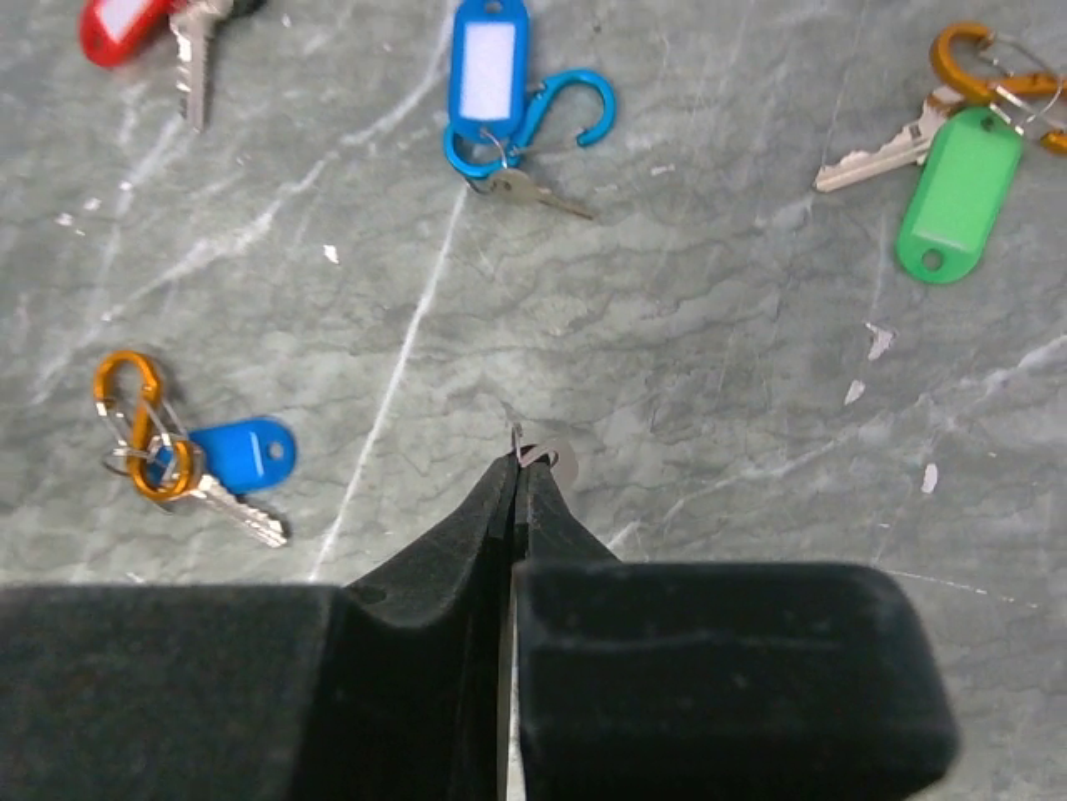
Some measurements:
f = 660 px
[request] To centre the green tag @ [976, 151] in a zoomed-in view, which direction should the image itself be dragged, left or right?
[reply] Left.
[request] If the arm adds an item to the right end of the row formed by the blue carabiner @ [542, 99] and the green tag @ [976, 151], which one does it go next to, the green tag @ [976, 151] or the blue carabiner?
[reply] The green tag.
